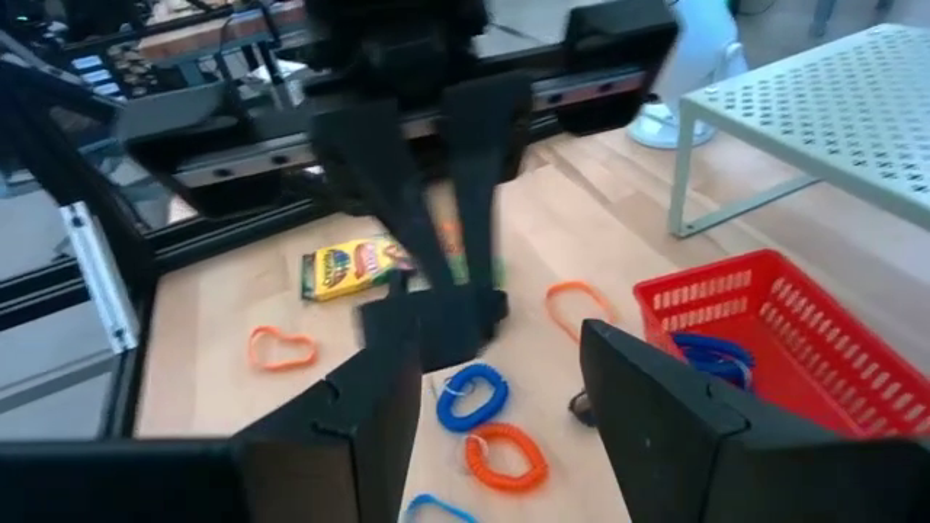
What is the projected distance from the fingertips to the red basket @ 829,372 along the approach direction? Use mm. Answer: 166
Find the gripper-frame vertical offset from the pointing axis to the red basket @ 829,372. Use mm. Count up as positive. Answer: -122
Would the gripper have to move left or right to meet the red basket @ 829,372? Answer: right
